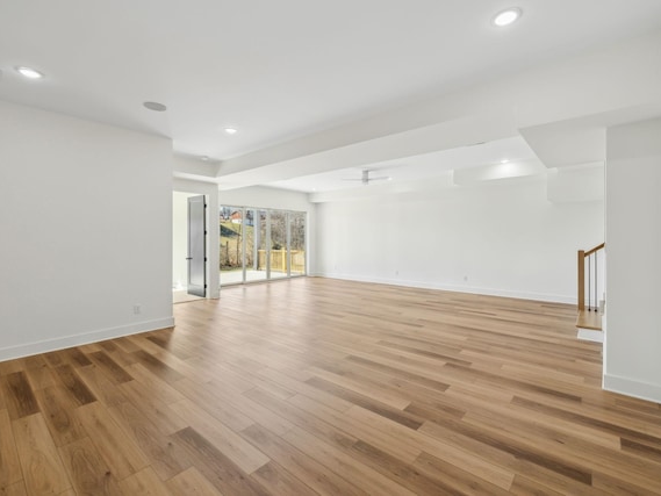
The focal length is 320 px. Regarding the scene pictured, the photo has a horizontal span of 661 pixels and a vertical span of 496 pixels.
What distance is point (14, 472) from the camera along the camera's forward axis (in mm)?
1816

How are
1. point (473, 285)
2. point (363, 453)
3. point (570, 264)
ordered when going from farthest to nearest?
point (473, 285), point (570, 264), point (363, 453)

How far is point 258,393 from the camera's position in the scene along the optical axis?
2.71 meters

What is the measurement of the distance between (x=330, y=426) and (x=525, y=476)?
116cm

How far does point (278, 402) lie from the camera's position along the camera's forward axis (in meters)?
2.56

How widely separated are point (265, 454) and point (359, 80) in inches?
120

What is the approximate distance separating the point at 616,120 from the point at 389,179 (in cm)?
544

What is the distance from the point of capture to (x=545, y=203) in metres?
6.57

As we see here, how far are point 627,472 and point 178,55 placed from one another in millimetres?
4069

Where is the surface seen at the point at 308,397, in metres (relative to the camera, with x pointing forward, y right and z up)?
(2.63, -0.18, -1.22)

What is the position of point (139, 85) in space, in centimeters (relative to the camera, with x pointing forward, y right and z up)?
(308, -181, 155)

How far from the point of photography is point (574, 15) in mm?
2074

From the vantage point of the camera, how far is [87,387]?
2.83 metres

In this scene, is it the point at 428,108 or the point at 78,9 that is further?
the point at 428,108

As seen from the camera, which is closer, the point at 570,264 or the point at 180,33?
the point at 180,33

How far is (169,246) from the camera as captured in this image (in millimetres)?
4722

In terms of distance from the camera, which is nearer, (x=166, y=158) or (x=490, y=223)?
(x=166, y=158)

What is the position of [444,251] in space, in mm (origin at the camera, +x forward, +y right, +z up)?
(8082, 2875, -86)

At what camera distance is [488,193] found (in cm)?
734

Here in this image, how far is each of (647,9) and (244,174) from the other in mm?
5205

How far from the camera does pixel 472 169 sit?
674 cm

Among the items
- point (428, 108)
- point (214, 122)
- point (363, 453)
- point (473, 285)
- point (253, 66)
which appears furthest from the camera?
point (473, 285)

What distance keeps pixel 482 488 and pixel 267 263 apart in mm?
8383
